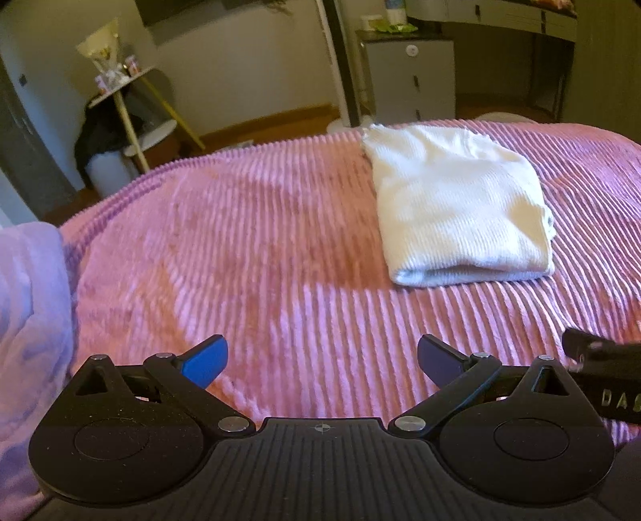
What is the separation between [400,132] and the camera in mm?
381

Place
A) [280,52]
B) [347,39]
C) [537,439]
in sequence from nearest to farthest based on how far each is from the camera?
[537,439] → [347,39] → [280,52]

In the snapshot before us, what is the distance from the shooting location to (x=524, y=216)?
9.52 inches

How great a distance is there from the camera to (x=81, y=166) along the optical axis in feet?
4.696

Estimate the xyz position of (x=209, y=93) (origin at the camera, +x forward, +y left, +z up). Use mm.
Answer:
(1554, 688, 1090)

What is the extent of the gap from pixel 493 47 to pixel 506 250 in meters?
1.818

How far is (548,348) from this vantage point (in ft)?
0.664

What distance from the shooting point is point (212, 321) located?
0.933ft

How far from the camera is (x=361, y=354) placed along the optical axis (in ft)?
0.808

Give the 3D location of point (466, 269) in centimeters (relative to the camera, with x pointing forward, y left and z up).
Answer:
(24.5, -13.0, 0.0)

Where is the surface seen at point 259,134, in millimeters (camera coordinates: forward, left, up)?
(1729, 378, 838)

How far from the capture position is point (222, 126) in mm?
1750

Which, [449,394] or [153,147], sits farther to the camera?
[153,147]

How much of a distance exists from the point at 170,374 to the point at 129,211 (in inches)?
21.92

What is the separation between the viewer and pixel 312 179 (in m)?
0.412

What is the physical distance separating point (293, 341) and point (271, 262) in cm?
10.0

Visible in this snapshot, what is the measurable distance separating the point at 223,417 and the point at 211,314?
244 millimetres

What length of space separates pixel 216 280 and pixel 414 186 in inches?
9.35

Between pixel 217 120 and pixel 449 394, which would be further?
pixel 217 120

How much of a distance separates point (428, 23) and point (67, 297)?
162.5 cm

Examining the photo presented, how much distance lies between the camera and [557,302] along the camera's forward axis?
0.230 metres

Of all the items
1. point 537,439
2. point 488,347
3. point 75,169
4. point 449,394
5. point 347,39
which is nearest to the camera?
point 537,439
